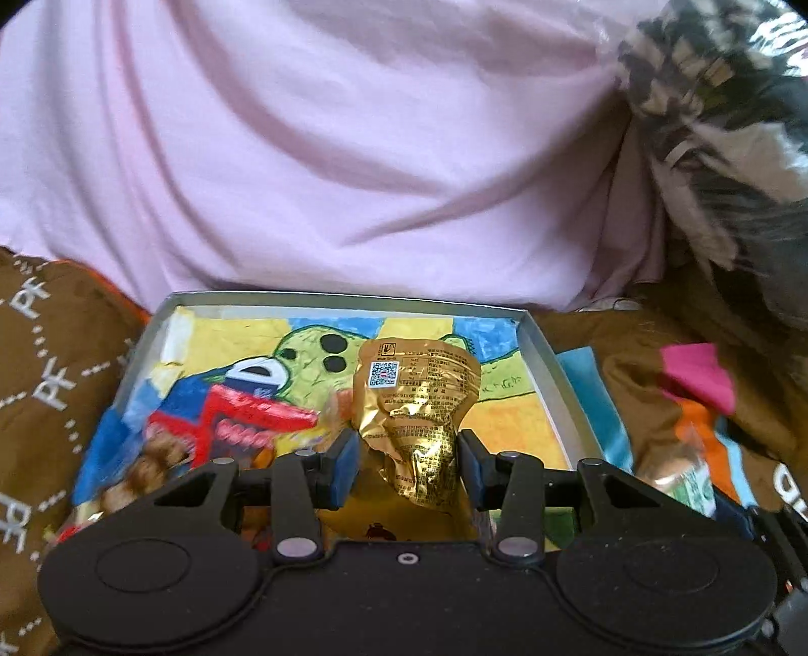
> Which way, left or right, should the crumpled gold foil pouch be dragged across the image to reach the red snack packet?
left
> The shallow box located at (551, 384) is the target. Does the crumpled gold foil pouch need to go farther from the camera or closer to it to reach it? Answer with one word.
farther
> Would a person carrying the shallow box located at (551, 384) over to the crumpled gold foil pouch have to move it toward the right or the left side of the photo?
left
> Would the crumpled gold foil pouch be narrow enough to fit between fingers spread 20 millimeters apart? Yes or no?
No.
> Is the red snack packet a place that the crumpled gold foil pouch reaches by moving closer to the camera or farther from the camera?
farther
